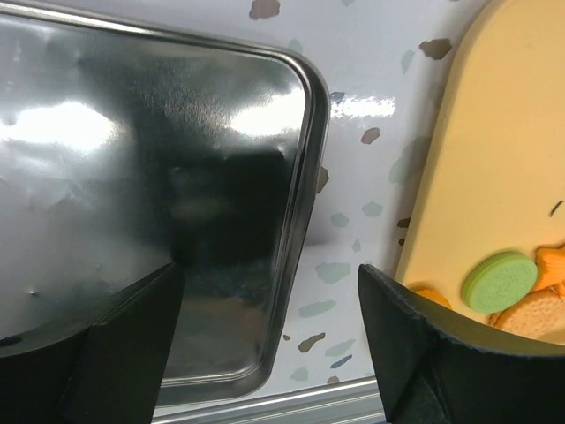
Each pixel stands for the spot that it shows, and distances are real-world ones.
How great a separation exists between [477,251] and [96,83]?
19.7 cm

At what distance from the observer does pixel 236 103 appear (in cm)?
12.4

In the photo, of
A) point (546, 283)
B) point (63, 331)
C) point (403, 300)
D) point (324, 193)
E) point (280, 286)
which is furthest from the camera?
point (546, 283)

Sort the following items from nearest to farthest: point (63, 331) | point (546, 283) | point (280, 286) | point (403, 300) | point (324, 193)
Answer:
1. point (63, 331)
2. point (403, 300)
3. point (324, 193)
4. point (280, 286)
5. point (546, 283)

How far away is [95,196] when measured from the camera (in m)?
0.130

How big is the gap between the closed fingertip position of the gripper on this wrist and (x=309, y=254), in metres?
0.029

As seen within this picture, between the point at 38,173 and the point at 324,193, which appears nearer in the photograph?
the point at 38,173

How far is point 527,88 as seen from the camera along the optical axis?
14.5 centimetres

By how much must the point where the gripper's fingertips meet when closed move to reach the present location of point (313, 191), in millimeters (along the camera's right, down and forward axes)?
(19, -35, 2)

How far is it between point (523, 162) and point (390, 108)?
0.265 ft

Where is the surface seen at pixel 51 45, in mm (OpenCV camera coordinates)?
(-72, -51, 103)

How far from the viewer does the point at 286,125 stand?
13.2 centimetres

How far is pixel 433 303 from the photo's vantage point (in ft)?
0.323

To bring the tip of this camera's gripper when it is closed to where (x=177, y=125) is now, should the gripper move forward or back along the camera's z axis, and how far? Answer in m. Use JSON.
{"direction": "back", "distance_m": 0.025}

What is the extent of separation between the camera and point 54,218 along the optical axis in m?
0.131

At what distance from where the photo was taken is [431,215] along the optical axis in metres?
0.171

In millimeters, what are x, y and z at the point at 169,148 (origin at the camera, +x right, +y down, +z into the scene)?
(-44, -24, 126)

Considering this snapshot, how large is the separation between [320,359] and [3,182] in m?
0.186

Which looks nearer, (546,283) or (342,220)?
(342,220)

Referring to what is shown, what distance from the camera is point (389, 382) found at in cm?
10.5

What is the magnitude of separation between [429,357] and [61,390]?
77mm

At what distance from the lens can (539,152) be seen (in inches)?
6.49

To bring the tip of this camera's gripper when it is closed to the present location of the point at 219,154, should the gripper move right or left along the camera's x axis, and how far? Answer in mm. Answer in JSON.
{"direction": "left", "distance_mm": 18}

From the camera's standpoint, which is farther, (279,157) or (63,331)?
(279,157)

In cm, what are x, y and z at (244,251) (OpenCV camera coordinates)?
(-2.0, 1.7, 15.8)

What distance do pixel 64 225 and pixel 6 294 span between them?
0.145 feet

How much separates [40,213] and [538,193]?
23.1 centimetres
